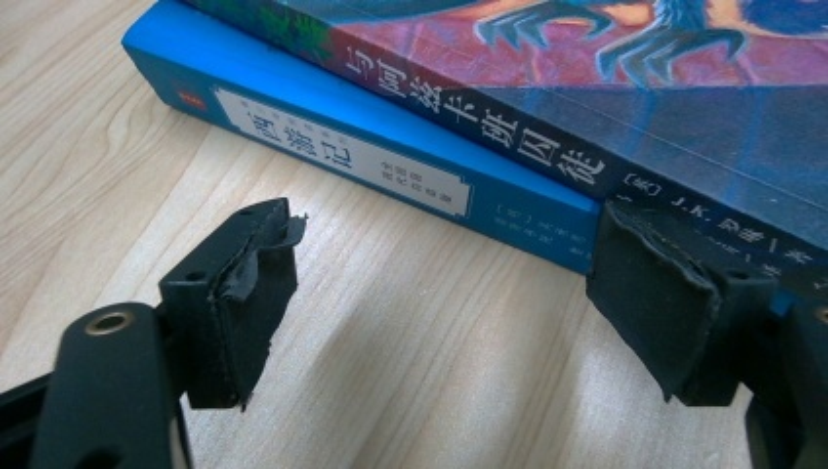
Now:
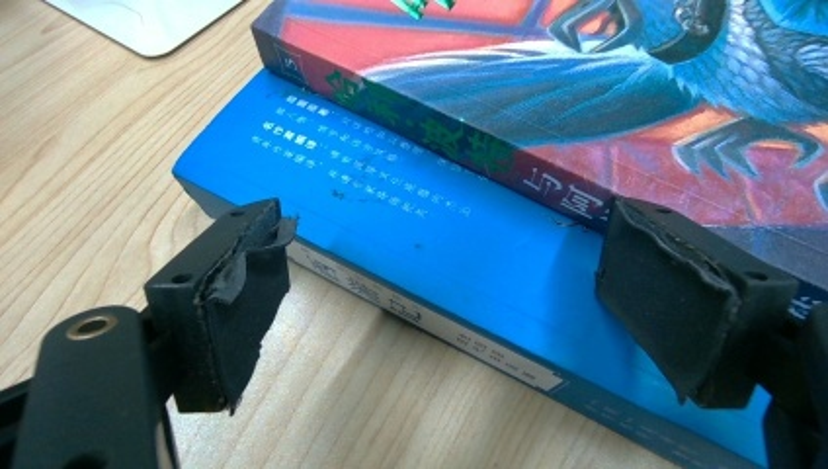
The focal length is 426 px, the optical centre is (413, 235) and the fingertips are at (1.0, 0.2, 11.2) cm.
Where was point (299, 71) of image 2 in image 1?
out of view
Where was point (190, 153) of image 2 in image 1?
[141, 25]
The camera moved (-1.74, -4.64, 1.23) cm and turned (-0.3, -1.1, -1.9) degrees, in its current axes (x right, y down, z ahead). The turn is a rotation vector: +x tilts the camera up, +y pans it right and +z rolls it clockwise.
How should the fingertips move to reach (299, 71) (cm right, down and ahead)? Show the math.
Match in image 1: out of view, so can't triangulate
Estimated depth ≈ 12.5 cm
Right of the camera = (x - centre x) · depth / focal length = (299 - 413) · 12.5 / 426 = -3.3 cm
Down from the camera = (y - centre y) · depth / focal length = (71 - 235) · 12.5 / 426 = -4.8 cm
Offset = (right, down, depth) - fingertips = (-3.3, -4.8, 12.5) - (1.0, 0.2, 11.2) = (-4.3, -5.0, 1.3) cm
Between the fingers? no
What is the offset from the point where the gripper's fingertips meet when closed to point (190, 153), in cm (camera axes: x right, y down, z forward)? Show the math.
Match in image 1: (141, 25)
Lens distortion: small
Without the rotation = (141, 25) rotated by (0.3, 1.1, 1.9) degrees = (159, 16)
Shift in y = 16 - 153 = -137 px
Pixels from centre = 16 - 235 = -219 px
Depth = (focal length · move down - pixels from centre · move ahead) / shift = (426 · (-4.64) - (-219) · 1.23) / (-137) = (-1976.64 - (-269.37)) / (-137) = -1707.27 / (-137) = 12.5 cm
Right of the camera = (x - centre x) · depth / focal length = (190 - 413) · 12.5 / 426 = -6.5 cm
Down from the camera = (y - centre y) · depth / focal length = (153 - 235) · 12.5 / 426 = -2.4 cm
Offset = (right, down, depth) - fingertips = (-6.5, -2.4, 12.5) - (1.0, 0.2, 11.2) = (-7.5, -2.6, 1.3) cm
Between the fingers? no
